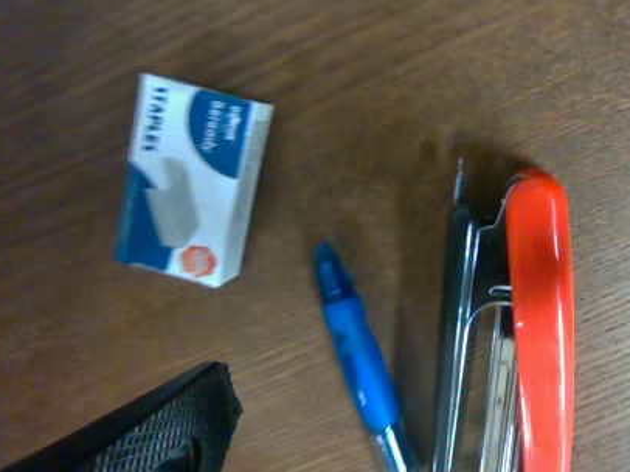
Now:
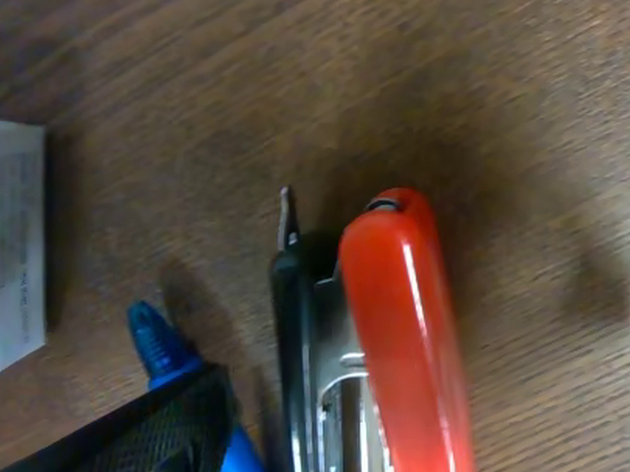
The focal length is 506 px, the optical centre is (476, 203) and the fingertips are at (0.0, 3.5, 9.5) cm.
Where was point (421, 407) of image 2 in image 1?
[549, 331]
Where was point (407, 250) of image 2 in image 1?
[553, 205]
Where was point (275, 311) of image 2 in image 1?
[446, 248]
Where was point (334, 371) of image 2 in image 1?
[484, 298]
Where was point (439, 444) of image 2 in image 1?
[557, 370]
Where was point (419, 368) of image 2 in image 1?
[552, 299]
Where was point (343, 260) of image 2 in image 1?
[507, 209]
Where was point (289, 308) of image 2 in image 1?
[459, 246]
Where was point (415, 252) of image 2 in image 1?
[558, 207]
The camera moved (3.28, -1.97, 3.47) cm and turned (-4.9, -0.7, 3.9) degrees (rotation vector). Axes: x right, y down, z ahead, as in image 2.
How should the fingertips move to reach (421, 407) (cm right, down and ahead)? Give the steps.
Same point in image 1: (549, 331)
Lens distortion: small
Corrected for the turn = (549, 331) rotated by (4.9, 0.7, -3.9) degrees = (561, 281)
Shift in x = 561 - 421 = 140 px
Pixels from centre = 561 - 476 = 85 px
Depth = (focal length × move right - pixels from centre × move ahead) / shift = (506 × 3.28 - 85 × 3.47) / 140 = (1659.68 - 294.95) / 140 = 1364.73 / 140 = 9.7 cm
Right of the camera = (x - centre x) × depth / focal length = (421 - 476) × 9.7 / 506 = -1.1 cm
Down from the camera = (y - centre y) × depth / focal length = (407 - 203) × 9.7 / 506 = 3.9 cm
From the fingertips = (right, down, depth) - fingertips = (-1.1, 3.9, 9.7) - (0.0, 3.5, 9.5) = (-1.1, 0.4, 0.2) cm
Between the fingers? yes
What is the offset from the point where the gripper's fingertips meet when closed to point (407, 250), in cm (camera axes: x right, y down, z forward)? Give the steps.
Same point in image 1: (553, 205)
Lens distortion: small
Corrected for the turn = (553, 205) rotated by (4.9, 0.7, -3.9) degrees = (558, 156)
Shift in x = 558 - 407 = 151 px
Pixels from centre = 558 - 476 = 82 px
Depth = (focal length × move right - pixels from centre × move ahead) / shift = (506 × 3.28 - 82 × 3.47) / 151 = (1659.68 - 284.54) / 151 = 1375.14 / 151 = 9.1 cm
Right of the camera = (x - centre x) × depth / focal length = (407 - 476) × 9.1 / 506 = -1.2 cm
Down from the camera = (y - centre y) × depth / focal length = (250 - 203) × 9.1 / 506 = 0.8 cm
From the fingertips = (right, down, depth) - fingertips = (-1.2, 0.8, 9.1) - (0.0, 3.5, 9.5) = (-1.2, -2.7, -0.4) cm
Between the fingers? no
